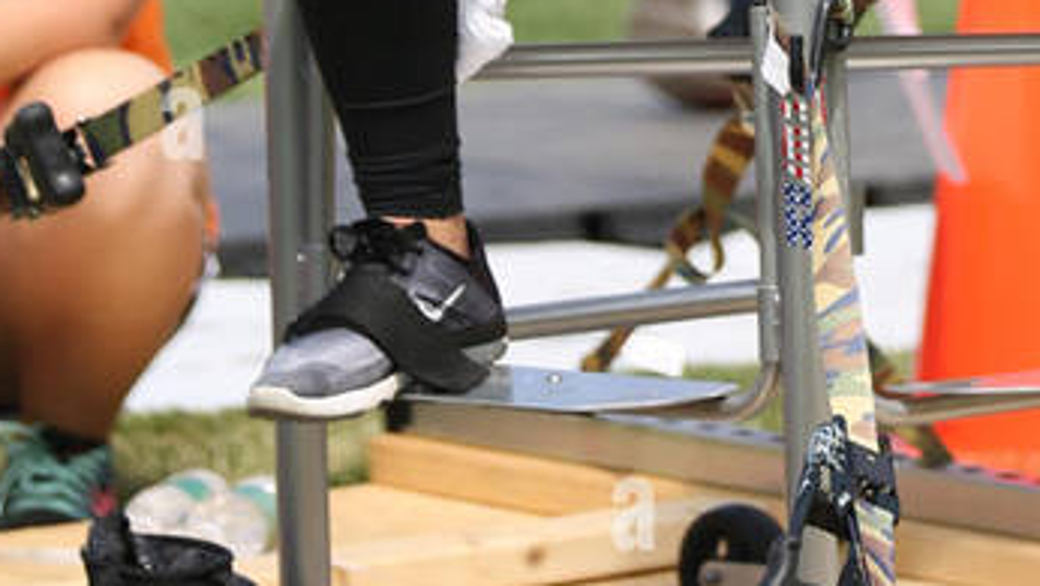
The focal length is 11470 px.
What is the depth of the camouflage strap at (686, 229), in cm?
1223.4
